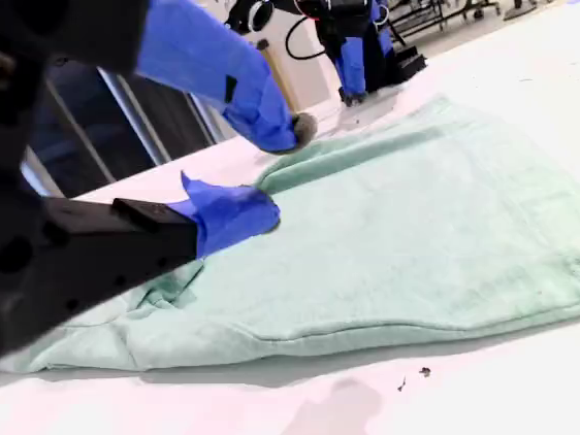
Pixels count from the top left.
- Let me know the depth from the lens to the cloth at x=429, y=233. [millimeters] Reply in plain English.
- Estimated at 161 millimeters.
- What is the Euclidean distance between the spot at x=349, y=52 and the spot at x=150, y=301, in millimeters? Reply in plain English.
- ~297 millimeters
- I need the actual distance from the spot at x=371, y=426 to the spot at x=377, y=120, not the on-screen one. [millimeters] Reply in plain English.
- The distance is about 294 millimeters.
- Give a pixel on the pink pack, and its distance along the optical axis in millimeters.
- This image doesn't seem to have a pink pack in it.
